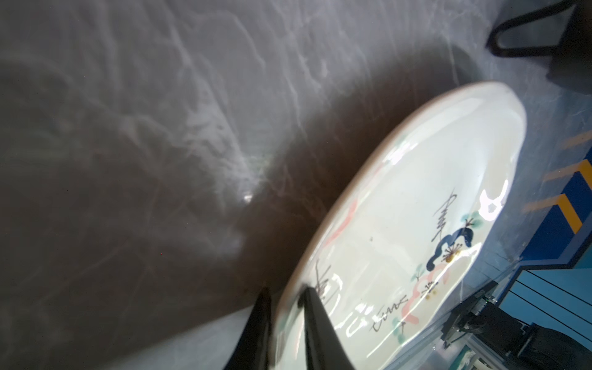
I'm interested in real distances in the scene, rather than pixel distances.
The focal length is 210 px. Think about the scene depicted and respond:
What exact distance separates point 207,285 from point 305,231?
0.147 feet

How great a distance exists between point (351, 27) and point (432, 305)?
0.745 feet

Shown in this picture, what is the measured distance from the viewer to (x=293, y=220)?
0.090m

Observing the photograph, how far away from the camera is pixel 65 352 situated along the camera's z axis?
0.064 metres

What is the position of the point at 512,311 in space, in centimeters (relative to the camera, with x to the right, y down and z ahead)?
(63.4, 34.4, 58.7)

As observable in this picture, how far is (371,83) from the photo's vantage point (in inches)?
3.21

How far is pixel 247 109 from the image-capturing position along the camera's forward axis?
63 mm

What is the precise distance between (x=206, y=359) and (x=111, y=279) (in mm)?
62

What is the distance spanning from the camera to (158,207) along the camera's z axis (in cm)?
6.2

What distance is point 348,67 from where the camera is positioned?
0.243 ft

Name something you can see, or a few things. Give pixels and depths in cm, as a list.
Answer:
- plate [400,224]: 12.0 cm

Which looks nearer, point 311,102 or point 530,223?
point 311,102

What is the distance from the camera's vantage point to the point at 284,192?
0.082 m

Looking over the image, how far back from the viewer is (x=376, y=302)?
14.0 cm

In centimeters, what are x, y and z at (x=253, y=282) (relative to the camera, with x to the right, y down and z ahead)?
(-1.6, 4.2, 9.3)

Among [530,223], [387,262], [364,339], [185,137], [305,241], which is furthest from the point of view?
[530,223]

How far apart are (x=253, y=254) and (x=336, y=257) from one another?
0.132 feet

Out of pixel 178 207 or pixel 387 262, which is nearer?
pixel 178 207
